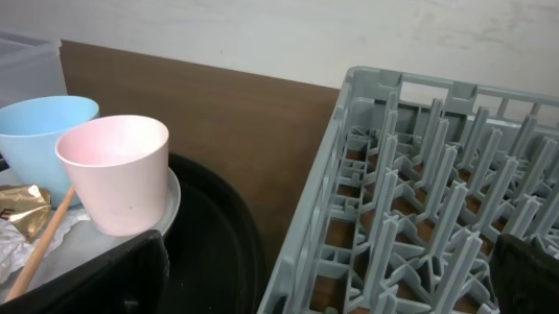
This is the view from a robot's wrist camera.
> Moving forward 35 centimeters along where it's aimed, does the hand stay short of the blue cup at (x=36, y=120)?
No.
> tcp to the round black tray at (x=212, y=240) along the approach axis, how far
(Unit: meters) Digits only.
0.159
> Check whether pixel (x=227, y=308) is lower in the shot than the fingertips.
Yes.
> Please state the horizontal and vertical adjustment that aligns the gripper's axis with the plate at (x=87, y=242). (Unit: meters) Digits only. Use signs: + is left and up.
[0.205, -0.139]
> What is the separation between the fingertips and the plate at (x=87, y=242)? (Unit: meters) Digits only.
0.287
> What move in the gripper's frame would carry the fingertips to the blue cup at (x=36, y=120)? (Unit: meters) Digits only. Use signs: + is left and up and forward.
[0.258, -0.048, 0.198]
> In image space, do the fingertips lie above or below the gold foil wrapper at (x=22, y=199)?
Below.
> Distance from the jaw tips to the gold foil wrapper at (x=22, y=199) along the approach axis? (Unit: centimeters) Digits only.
14.7
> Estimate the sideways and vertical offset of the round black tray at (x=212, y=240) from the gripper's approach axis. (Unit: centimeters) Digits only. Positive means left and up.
[10.3, -14.8]
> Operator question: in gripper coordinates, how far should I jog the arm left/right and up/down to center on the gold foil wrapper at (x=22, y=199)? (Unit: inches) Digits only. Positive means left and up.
[9.7, -3.8]
